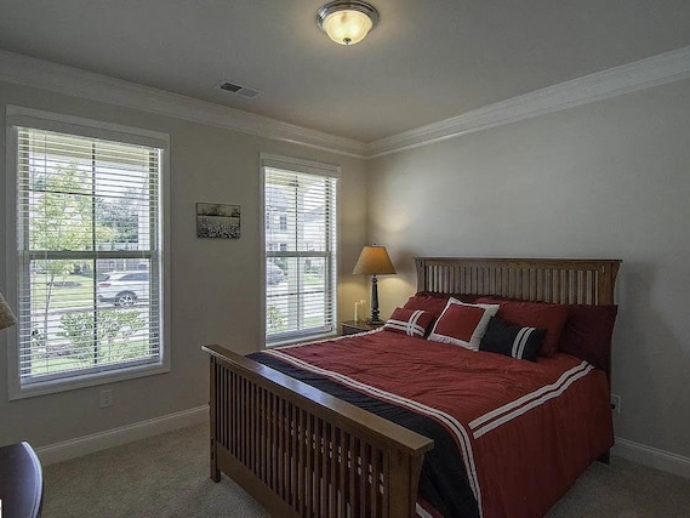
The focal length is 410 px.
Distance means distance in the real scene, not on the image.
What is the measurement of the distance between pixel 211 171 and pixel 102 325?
145 centimetres

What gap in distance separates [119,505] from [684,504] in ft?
10.1

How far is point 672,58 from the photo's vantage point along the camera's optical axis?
2.57 meters

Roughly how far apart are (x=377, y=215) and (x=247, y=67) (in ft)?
7.35

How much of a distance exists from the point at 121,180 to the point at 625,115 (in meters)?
3.54

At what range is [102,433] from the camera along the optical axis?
2853 mm

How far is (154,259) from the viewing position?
3129 mm

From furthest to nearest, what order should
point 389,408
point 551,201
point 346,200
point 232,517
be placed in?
point 346,200 → point 551,201 → point 232,517 → point 389,408

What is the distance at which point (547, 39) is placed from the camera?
2.37m

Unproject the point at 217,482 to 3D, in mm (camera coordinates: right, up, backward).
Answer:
(-770, -1347, -2470)

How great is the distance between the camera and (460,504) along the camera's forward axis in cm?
153

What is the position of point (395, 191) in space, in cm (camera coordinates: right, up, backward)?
(53, 71, -433)

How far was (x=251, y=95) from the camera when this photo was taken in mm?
3140

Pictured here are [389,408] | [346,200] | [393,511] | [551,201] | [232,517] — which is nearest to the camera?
[393,511]

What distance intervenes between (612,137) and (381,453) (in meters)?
2.68

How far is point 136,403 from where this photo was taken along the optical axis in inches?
119

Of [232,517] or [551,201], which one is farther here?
[551,201]

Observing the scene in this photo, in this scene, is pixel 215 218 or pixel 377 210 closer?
pixel 215 218

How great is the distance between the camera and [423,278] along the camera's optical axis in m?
3.94

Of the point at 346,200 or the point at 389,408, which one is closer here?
the point at 389,408

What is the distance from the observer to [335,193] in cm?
436

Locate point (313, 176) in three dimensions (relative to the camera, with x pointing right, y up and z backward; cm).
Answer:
(-32, 84, -418)

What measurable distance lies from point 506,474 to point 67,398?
8.94ft
